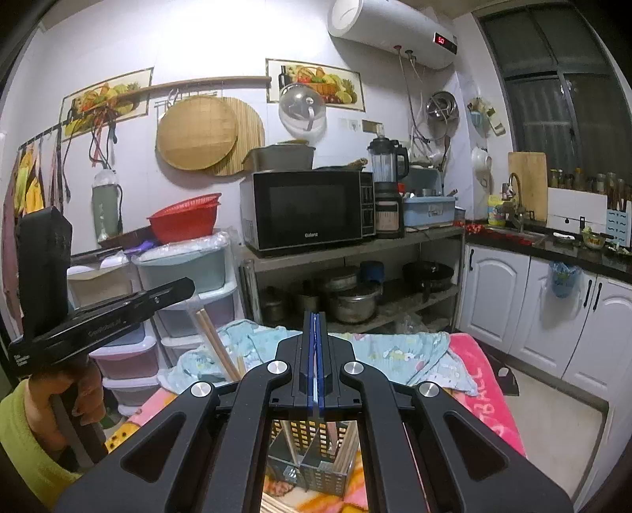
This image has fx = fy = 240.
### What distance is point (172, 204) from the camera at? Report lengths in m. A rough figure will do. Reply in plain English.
The distance between the lens and point (172, 204) is 0.94 m.

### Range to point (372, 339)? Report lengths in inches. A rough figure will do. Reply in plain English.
Point (372, 339) appears at a camera distance of 26 in.

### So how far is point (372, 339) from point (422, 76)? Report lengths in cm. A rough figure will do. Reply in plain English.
The straight-line distance between point (372, 339) and point (422, 76) is 185 cm.

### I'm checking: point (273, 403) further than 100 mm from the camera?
no

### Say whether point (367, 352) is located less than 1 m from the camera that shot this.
yes

